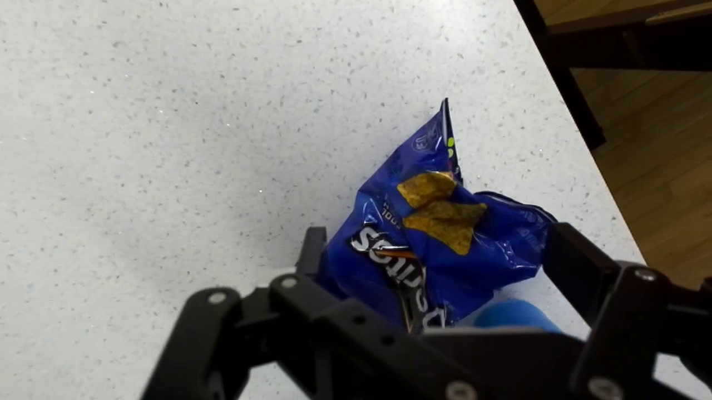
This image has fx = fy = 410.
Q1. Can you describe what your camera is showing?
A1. My black gripper is around a crumpled blue Doritos bag on a speckled white tabletop, with a wood floor visible past the table's edge.

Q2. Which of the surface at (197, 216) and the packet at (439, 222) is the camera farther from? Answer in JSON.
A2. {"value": "surface at (197, 216)"}

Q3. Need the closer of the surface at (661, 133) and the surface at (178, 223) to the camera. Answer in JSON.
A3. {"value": "surface at (178, 223)"}

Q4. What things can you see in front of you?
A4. I can see a blue Doritos bag, a rounded blue object, a speckled white tabletop, black gripper fingers and a wooden floor.

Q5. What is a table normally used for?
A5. Putting things on

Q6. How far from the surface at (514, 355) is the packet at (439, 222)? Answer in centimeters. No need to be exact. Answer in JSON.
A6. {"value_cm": 14}

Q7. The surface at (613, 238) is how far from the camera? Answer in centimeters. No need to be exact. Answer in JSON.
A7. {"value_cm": 28}

